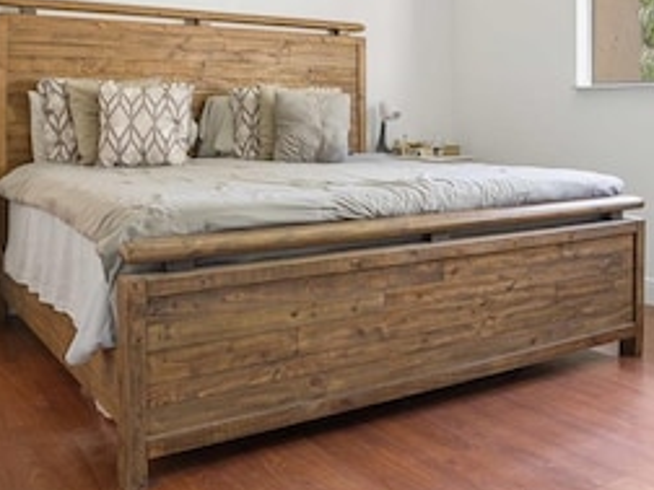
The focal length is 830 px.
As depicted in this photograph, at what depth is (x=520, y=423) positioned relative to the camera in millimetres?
2674

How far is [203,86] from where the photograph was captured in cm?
459

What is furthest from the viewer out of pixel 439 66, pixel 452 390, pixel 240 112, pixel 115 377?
pixel 439 66

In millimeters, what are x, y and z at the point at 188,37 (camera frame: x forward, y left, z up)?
(4531, 729, 1131)

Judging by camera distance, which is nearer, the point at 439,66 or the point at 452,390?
the point at 452,390

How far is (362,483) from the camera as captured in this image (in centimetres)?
233

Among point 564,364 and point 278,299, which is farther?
point 564,364

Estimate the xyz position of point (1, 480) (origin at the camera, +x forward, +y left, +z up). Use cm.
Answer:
(249, 83, -60)

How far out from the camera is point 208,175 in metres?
3.43

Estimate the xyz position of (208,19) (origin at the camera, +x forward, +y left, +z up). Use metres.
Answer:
(4.60, 0.63, 1.25)

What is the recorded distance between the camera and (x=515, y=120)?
16.2 ft

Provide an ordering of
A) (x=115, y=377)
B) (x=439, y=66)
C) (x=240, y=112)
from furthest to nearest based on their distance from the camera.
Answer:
(x=439, y=66)
(x=240, y=112)
(x=115, y=377)

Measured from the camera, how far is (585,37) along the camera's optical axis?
4.44 m

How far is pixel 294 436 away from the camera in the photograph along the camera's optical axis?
2.69 m

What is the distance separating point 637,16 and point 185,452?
10.4ft

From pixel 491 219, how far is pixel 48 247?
5.35 feet

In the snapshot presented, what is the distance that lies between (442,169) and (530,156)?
1.66 meters

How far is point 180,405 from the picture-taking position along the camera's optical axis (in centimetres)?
241

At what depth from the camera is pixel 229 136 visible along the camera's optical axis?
439cm

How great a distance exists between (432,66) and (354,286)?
3.15 m

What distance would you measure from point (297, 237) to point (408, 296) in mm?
471

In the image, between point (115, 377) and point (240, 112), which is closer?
point (115, 377)

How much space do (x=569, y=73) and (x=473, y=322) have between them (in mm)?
2212
